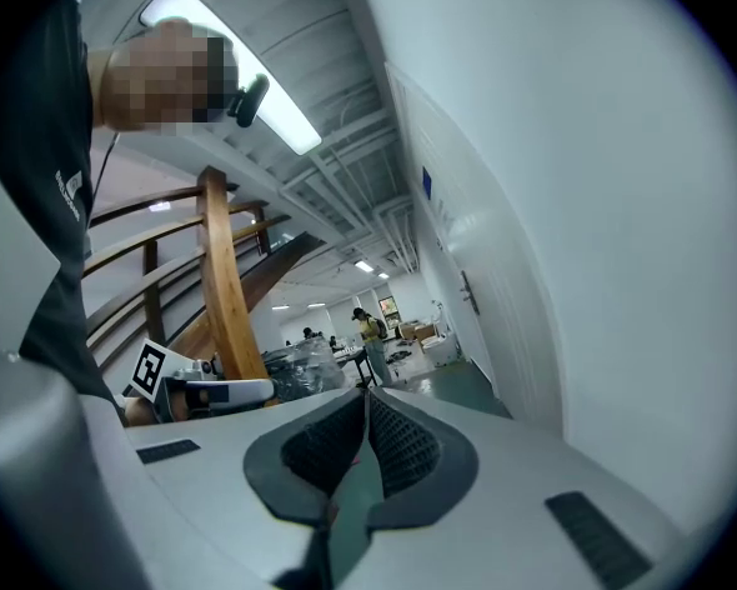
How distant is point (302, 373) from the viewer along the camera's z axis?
1409mm

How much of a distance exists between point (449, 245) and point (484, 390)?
1.478 meters

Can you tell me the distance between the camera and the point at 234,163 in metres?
1.097

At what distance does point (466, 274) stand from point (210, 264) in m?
1.665

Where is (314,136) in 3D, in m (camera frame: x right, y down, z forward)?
(-0.379, -1.115, 1.077)

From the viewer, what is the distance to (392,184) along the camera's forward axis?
2.277m

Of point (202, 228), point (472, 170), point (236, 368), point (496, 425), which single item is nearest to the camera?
point (496, 425)

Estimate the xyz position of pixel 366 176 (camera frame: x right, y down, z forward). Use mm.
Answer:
(-18, -1374, 1993)

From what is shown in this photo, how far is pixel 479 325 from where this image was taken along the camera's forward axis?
1454 mm

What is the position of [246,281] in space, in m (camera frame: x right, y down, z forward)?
(-0.886, -0.096, 1.235)

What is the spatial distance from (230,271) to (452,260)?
1.659 meters

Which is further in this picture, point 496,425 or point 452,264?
point 452,264

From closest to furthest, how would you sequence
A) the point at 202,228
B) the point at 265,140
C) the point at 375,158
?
the point at 202,228, the point at 265,140, the point at 375,158

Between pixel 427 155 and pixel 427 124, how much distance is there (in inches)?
10.04

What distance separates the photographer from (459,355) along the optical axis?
3.447 m

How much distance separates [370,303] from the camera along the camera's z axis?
4.552 m

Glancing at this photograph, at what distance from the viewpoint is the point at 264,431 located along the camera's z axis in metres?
0.061

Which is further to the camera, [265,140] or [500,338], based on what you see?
[265,140]

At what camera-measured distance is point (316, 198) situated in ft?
7.311

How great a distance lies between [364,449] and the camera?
4.718ft

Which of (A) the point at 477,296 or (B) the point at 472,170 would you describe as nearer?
(B) the point at 472,170

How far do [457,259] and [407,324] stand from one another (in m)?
3.280

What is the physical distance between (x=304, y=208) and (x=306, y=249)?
1.761ft
